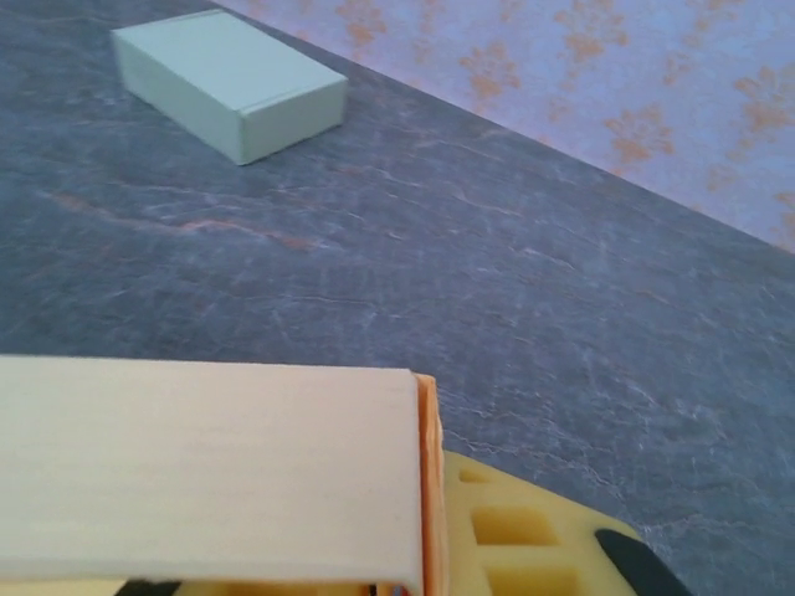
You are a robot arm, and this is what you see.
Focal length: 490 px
Input: Seen through the front of a slide of this image, which side holds the green box at [229, 81], left or right?
Output: left
Input: To push the green box at [229, 81] aside, should the gripper travel along the right or left part of the frame?
Output: left
